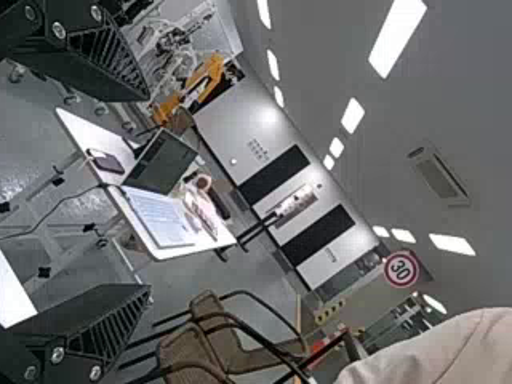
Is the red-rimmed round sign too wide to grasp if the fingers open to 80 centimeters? no
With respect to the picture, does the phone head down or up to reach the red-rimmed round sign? down
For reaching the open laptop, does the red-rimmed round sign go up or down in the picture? up
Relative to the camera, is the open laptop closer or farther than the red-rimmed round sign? closer
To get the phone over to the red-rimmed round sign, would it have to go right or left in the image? right
